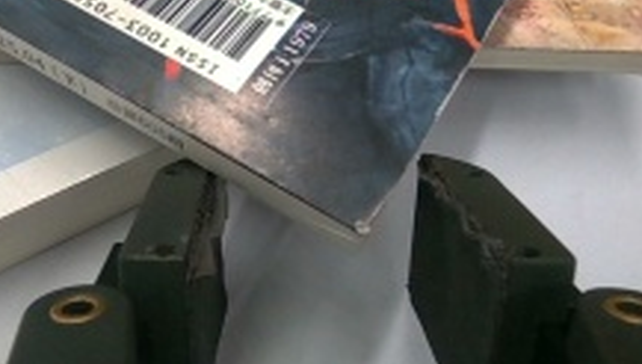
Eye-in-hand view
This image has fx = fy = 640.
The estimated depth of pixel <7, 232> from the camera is 4 inches.
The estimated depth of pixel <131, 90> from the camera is 4 inches.
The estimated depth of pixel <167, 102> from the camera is 4 inches.
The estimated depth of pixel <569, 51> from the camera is 5 inches.
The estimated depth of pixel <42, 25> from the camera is 4 inches.
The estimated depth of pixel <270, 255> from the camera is 5 inches.
